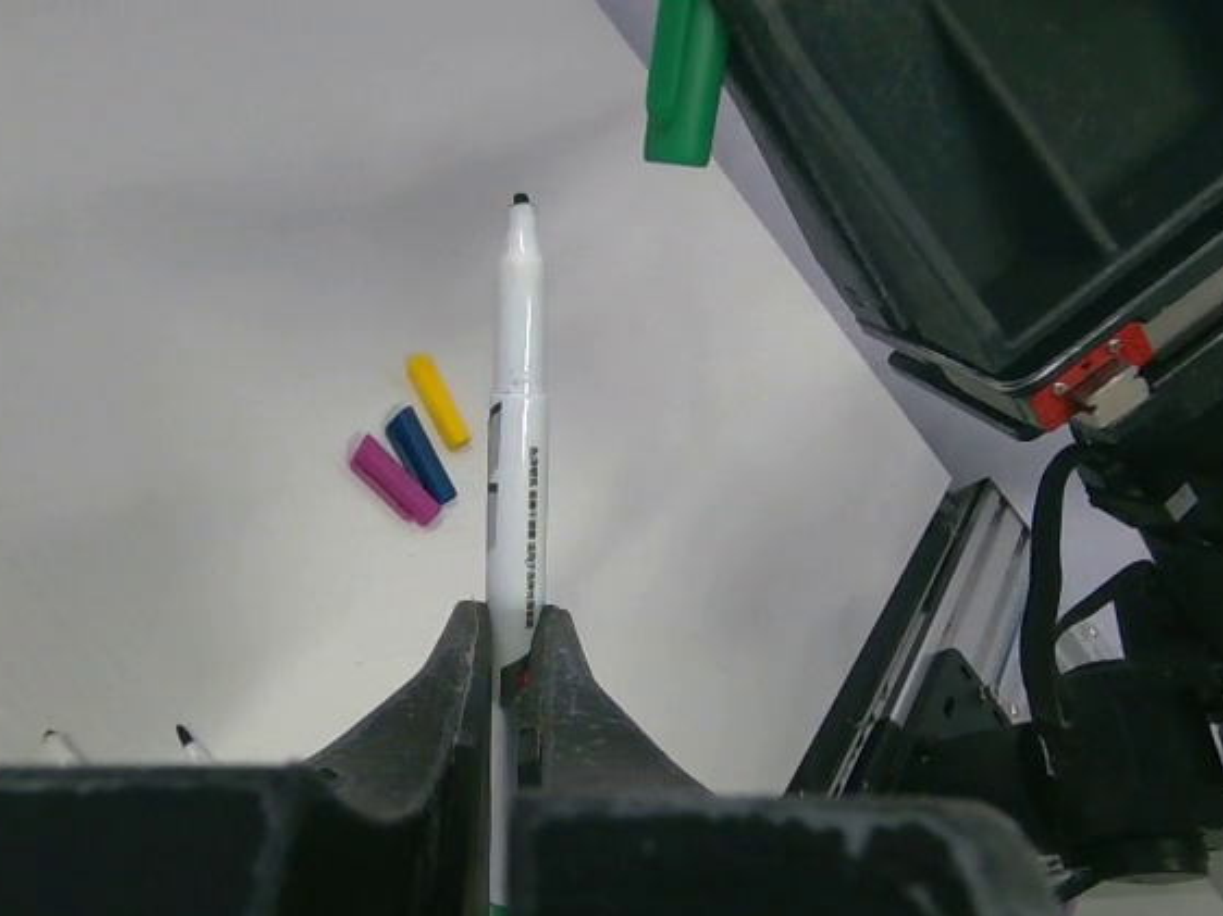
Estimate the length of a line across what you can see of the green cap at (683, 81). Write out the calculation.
True span ≈ 1.1 cm
Opposite edges: (650, 77), (719, 87)
Apparent span = √((719 − 650)² + (87 − 77)²) = 70 px
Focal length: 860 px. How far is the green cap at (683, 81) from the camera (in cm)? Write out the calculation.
Distance from the camera = focal length × true span / apparent span = 860 × 1.1 / 70 = 13.5 cm
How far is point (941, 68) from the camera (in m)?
0.12
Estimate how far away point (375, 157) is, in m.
0.40
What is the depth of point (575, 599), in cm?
37.0
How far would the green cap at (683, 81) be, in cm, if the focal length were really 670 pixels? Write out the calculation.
Distance from the camera = focal length × true span / apparent span = 670 × 1.1 / 70 = 10.5 cm
